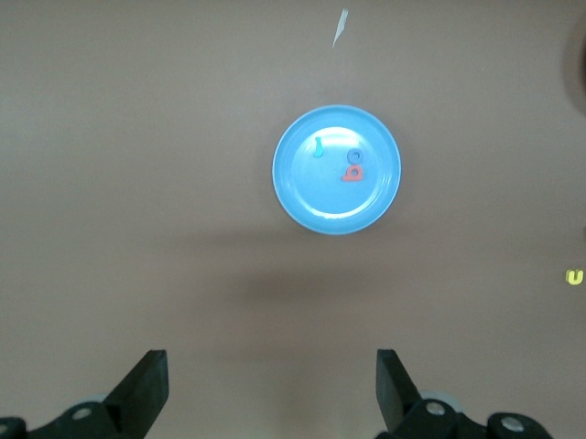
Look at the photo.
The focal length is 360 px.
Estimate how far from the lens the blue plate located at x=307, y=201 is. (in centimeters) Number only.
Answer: 57.0
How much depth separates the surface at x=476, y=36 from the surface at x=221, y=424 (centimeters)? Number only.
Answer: 12.3
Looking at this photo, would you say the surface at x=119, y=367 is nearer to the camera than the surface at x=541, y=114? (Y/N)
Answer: N.
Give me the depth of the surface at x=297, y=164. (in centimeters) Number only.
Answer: 55.9
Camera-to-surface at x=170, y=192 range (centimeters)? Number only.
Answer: 57.6
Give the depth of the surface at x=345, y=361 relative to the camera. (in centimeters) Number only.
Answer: 62.6
